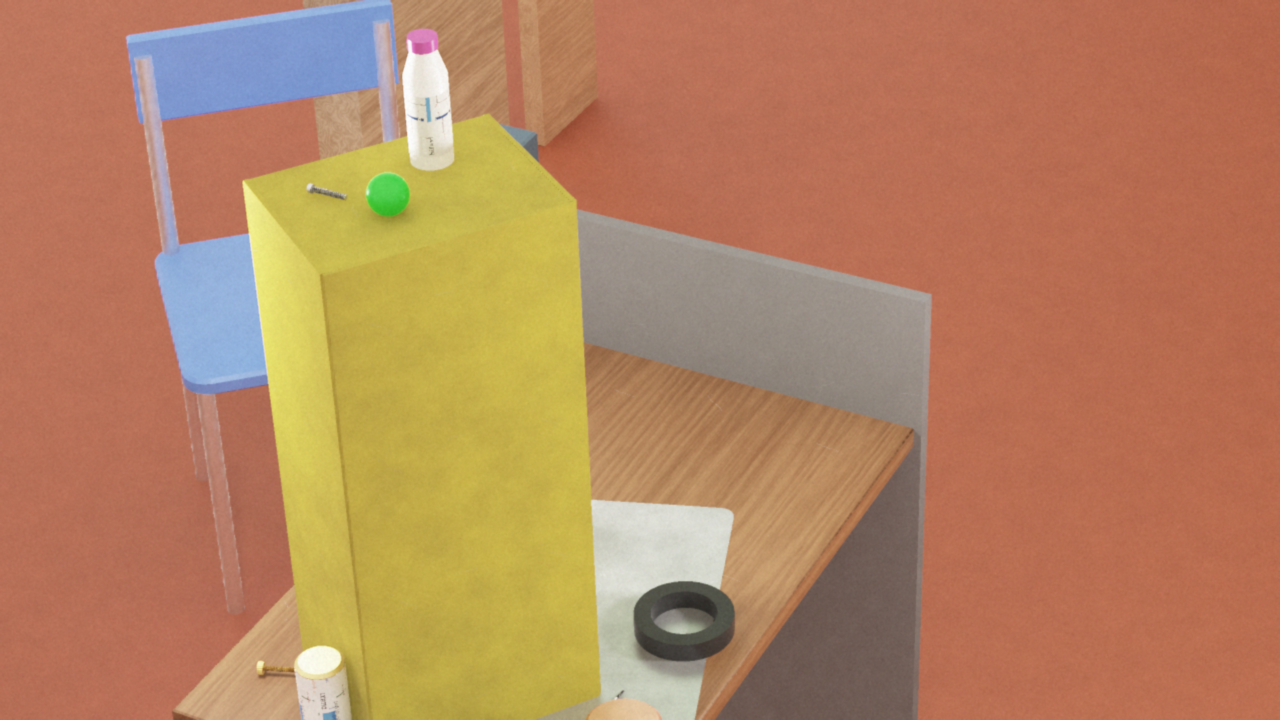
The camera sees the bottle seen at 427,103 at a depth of 274 centimetres.
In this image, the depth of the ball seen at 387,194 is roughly 268 centimetres.
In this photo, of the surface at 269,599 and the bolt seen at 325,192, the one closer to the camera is the bolt seen at 325,192.
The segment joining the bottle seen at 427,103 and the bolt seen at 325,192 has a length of 13 centimetres.
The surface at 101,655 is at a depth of 442 centimetres.
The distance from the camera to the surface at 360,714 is 297 centimetres.
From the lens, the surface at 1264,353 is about 503 centimetres away.
